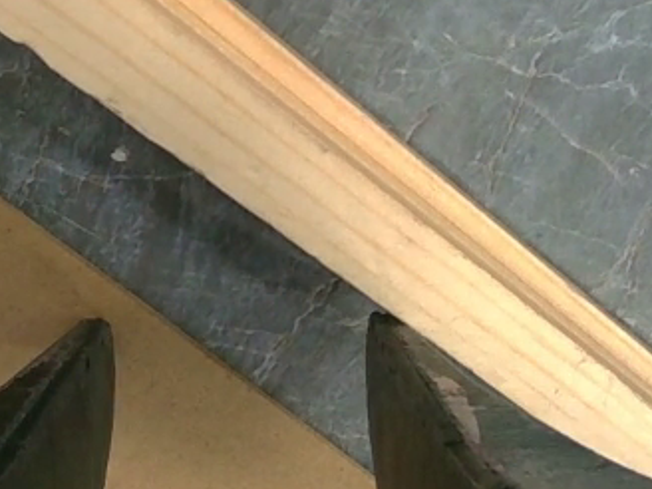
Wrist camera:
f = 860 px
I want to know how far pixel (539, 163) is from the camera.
The camera is 0.153 metres from pixel (539, 163).
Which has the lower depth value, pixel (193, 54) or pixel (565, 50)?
Pixel (193, 54) is the nearer one.
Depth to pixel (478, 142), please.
I'd say 0.149 metres.
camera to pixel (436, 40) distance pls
It's roughly 0.138 metres from the lens.
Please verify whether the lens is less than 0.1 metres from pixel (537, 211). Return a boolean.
false
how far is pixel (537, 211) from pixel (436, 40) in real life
The distance is about 0.039 metres.
